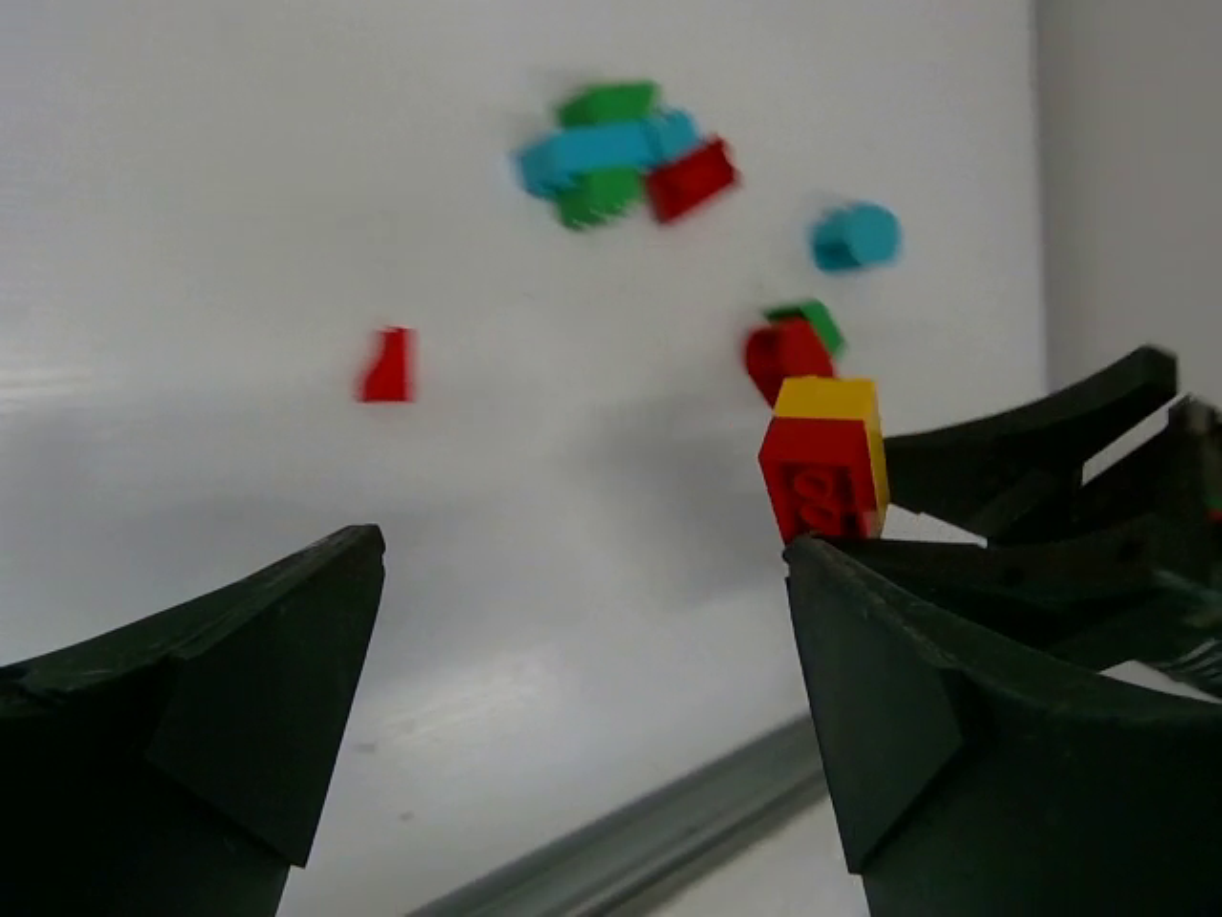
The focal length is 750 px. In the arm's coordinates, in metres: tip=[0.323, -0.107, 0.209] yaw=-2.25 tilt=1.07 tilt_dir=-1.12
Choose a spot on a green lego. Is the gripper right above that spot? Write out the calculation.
Green lego: at (812, 310)
Going straight down, the gripper lands at: (299, 517)
Error right in the image ≈ 0.294 m
Error up in the image ≈ 0.124 m
Image right, in the arm's axes = (cos(yaw), sin(yaw)) = (cos(-2.25), sin(-2.25)) = (-0.628, -0.778)
Image up, in the arm's axes = (-sin(yaw), cos(yaw)) = (0.778, -0.628)
Move = error right · image right + error up · image up = 0.294 · (-0.628, -0.778) + 0.124 · (0.778, -0.628) = (-0.088, -0.307) m
Target = tip + move = (0.323, -0.107) + (-0.088, -0.307) = (0.235, -0.414) m
Distance to move = √((-0.088)² + (-0.307)²) = 0.319 m
Lined up (within 0.02 m)? 0.319 ≥ 0.02, so no
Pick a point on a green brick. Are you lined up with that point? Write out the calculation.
Green brick: at (608, 104)
Going straight down, the gripper lands at: (299, 517)
Error right in the image ≈ 0.130 m
Error up in the image ≈ 0.200 m
Image right, in the arm's axes = (cos(yaw), sin(yaw)) = (cos(-2.25), sin(-2.25)) = (-0.628, -0.778)
Image up, in the arm's axes = (-sin(yaw), cos(yaw)) = (0.778, -0.628)
Move = error right · image right + error up · image up = 0.130 · (-0.628, -0.778) + 0.200 · (0.778, -0.628) = (0.074, -0.227) m
Target = tip + move = (0.323, -0.107) + (0.074, -0.227) = (0.397, -0.334) m
Distance to move = √(0.074² + (-0.227)²) = 0.239 m
Lined up (within 0.02 m)? 0.239 ≥ 0.02, so no
